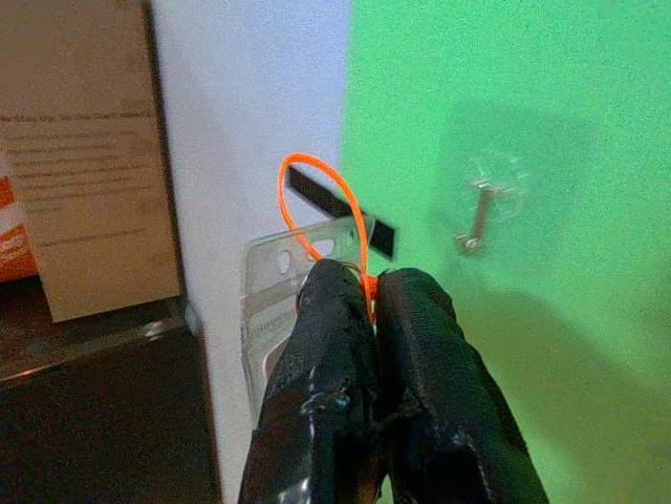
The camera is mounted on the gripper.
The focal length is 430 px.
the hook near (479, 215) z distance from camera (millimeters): 143
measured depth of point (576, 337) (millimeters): 125
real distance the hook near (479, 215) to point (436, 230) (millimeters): 22
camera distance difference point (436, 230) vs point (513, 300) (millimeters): 24
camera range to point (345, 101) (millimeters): 201
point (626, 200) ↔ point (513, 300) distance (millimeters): 46
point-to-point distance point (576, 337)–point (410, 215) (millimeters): 75
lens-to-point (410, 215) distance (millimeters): 174
